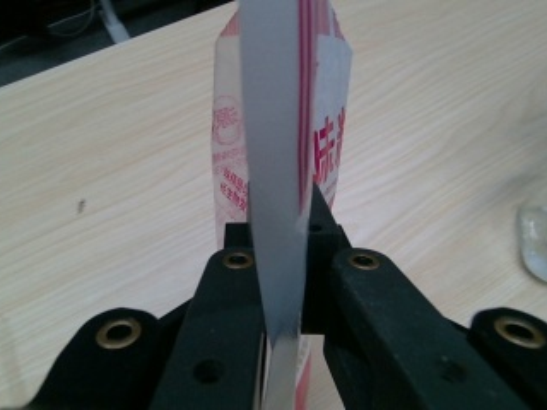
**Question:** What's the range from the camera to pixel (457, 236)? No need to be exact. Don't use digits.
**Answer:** two hundred ninety-seven millimetres

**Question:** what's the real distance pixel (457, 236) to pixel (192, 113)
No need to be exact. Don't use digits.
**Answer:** two hundred sixty-eight millimetres

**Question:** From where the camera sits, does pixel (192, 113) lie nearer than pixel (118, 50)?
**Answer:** yep

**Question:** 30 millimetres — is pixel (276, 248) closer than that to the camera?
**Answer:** nope

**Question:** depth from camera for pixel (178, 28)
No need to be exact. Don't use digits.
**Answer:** four hundred sixty-four millimetres

